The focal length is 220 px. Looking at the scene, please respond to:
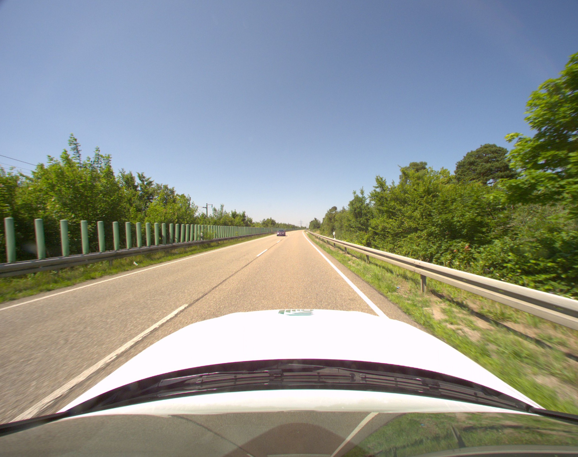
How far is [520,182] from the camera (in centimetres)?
511

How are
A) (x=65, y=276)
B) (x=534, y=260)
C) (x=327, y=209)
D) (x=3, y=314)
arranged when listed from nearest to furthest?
1. (x=3, y=314)
2. (x=534, y=260)
3. (x=65, y=276)
4. (x=327, y=209)

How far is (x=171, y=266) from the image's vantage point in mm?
9268

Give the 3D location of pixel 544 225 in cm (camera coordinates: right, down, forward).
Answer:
(951, -7, 818)

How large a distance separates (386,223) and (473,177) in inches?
219

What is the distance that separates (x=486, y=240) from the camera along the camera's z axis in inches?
327

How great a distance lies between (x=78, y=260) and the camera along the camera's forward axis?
7.34 meters

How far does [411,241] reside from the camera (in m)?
11.5

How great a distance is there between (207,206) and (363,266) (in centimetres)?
5529

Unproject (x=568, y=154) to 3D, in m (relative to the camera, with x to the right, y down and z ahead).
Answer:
(5.92, -1.54, 4.66)

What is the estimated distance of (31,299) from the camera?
198 inches

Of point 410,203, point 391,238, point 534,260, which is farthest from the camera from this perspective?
point 391,238

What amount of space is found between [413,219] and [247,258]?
923cm

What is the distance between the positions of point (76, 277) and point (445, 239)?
13324mm

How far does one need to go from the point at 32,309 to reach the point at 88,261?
12.6 ft

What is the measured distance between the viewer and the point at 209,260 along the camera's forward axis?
10.9 metres

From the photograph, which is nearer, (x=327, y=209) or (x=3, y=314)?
(x=3, y=314)

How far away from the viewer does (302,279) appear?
646cm

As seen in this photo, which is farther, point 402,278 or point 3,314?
point 402,278

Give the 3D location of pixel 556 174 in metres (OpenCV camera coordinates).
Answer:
(5.87, -1.15, 4.81)

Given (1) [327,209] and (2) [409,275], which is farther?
(1) [327,209]

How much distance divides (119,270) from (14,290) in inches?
114

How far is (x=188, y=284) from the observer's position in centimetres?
605
